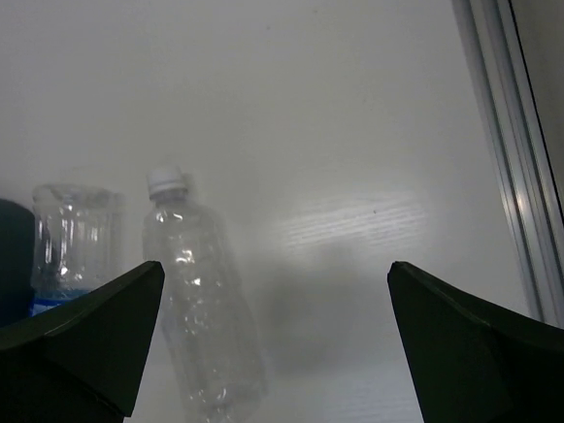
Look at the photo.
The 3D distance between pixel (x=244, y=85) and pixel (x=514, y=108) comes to 241 mm.
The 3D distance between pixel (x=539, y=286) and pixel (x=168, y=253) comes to 306 mm.
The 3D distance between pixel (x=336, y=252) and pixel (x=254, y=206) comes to 83 mm.
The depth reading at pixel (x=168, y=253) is 309 mm.
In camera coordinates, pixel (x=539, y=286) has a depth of 312 mm.
